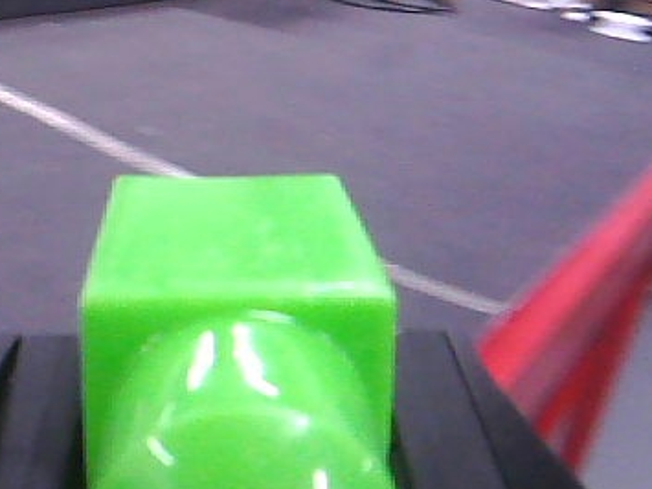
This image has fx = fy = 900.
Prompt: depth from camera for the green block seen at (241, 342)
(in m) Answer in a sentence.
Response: The green block seen at (241, 342) has a depth from the camera of 0.093 metres.

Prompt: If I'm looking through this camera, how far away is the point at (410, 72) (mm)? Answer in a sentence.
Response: From the lens, the point at (410, 72) is about 1402 millimetres away.

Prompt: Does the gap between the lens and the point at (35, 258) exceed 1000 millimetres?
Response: nope

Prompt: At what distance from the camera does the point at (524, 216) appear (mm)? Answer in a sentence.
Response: From where the picture was taken, the point at (524, 216) is about 991 millimetres away.

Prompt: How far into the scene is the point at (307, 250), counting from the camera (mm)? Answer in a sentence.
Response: The point at (307, 250) is at a depth of 105 millimetres.

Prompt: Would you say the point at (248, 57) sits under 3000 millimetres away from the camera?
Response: yep

